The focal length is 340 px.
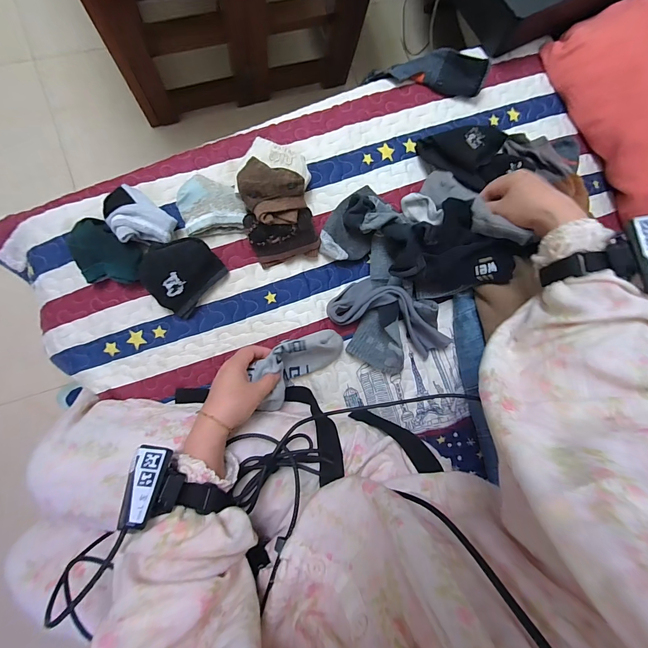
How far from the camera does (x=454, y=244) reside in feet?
1.42

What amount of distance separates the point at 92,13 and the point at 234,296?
57.0cm

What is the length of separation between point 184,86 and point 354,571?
3.325 ft

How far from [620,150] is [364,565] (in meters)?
0.71

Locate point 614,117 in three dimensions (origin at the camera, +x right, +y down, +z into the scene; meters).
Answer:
(0.461, -0.327, 0.538)

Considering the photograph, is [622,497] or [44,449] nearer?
[622,497]

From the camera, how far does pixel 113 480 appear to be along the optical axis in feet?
1.25

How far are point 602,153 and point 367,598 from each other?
28.88 inches

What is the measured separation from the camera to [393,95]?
1.701ft

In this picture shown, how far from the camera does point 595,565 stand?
0.16 meters

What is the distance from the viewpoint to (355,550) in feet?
1.05

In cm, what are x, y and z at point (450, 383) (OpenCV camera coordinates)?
(19.5, 9.2, 52.2)

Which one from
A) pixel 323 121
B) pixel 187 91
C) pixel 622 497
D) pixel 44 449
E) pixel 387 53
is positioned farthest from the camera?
pixel 387 53

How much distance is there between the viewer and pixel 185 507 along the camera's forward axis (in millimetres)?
321

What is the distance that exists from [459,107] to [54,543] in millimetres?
863

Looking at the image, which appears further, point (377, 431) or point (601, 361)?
point (377, 431)

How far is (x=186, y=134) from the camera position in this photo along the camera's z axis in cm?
93.7

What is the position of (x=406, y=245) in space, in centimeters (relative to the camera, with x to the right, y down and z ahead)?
(10.6, -10.2, 43.7)

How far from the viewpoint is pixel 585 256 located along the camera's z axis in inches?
13.23

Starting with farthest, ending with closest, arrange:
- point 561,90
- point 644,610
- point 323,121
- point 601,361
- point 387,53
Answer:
point 387,53 > point 561,90 > point 323,121 > point 601,361 > point 644,610

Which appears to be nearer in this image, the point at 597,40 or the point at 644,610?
the point at 644,610

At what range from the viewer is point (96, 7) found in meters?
0.57

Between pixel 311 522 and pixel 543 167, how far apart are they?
58.8cm
